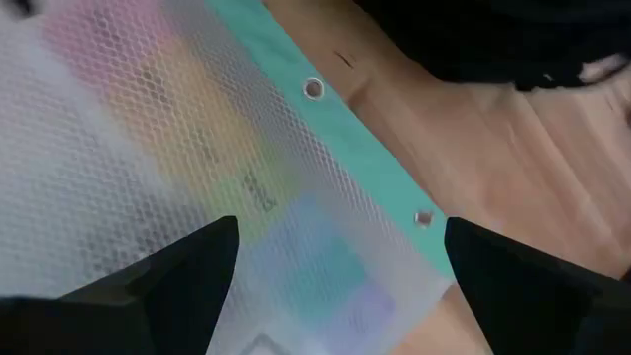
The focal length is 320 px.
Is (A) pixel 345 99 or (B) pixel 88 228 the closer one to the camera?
(B) pixel 88 228

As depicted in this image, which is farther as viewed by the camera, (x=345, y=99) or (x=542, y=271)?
(x=345, y=99)

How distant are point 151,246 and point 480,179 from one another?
0.741ft

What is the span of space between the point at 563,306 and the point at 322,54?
0.177 m

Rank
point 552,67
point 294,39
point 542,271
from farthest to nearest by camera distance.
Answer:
point 552,67 → point 294,39 → point 542,271

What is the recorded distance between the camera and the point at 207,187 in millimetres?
169

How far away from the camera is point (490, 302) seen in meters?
0.083

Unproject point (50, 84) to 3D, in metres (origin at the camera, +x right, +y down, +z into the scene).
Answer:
(-0.124, -0.043, 0.149)

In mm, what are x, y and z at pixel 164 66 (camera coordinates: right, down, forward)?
(-76, -56, 162)

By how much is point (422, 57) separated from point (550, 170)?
150mm

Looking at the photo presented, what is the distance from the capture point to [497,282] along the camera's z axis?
0.265 ft

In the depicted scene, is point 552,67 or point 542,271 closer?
point 542,271

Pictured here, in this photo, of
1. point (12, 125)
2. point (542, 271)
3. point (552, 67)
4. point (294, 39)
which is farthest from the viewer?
point (552, 67)

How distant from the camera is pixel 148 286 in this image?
6.0 cm

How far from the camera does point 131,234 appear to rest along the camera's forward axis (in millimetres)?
159

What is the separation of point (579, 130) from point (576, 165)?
0.097ft

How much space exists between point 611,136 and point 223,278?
0.353 metres

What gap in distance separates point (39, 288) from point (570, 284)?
0.200 m

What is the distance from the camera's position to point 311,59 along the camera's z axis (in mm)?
199

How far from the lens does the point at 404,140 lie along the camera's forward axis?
0.222 meters

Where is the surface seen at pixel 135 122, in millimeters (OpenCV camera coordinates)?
(-89, -27, 159)

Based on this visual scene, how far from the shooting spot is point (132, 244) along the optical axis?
0.521ft

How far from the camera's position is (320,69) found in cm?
20.1
